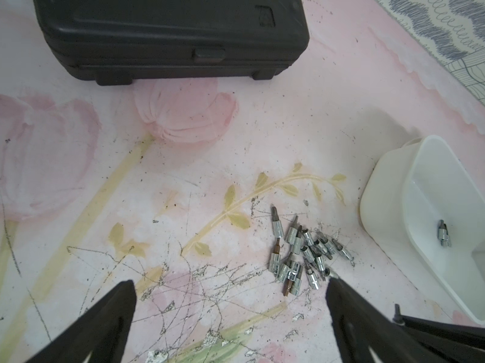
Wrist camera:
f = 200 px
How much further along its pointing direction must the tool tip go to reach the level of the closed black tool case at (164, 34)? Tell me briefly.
Still 12.1 centimetres.
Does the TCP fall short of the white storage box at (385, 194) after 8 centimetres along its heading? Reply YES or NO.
YES
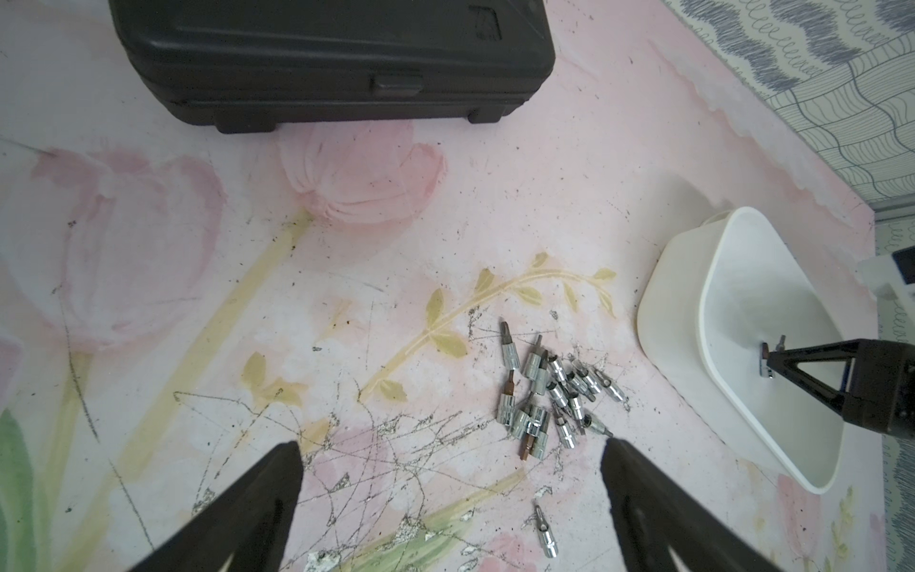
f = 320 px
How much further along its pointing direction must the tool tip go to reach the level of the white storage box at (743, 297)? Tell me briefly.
Still 25.2 centimetres.
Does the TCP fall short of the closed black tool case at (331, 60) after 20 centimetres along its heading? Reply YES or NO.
NO
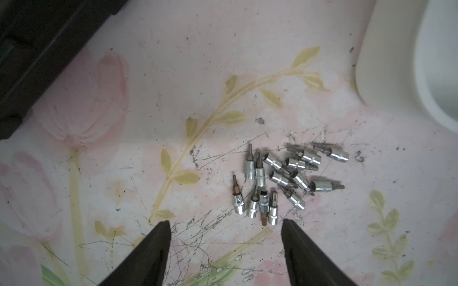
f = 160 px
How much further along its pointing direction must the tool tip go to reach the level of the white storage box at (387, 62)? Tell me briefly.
Still 6.1 centimetres.
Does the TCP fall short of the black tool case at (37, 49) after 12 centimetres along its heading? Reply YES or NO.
NO
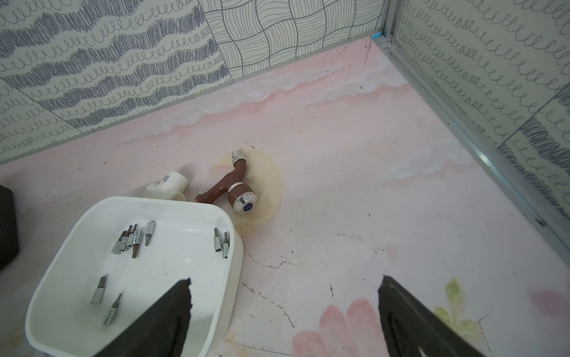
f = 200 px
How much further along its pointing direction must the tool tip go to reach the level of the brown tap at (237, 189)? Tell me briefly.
Still 19.0 centimetres.
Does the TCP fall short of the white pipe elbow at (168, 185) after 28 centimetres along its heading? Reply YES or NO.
NO
